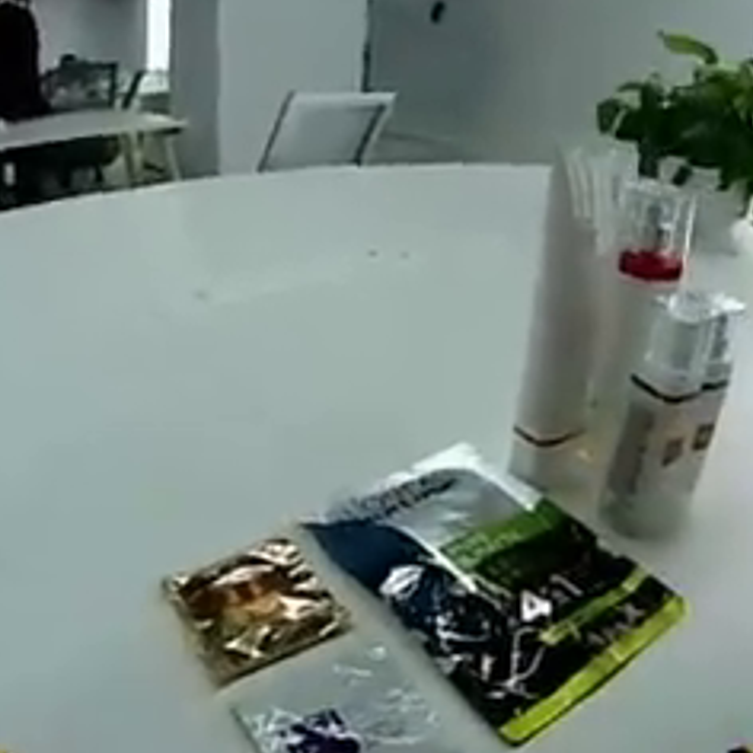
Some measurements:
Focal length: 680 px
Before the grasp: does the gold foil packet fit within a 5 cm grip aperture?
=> nope
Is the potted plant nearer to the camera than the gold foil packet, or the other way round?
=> the gold foil packet
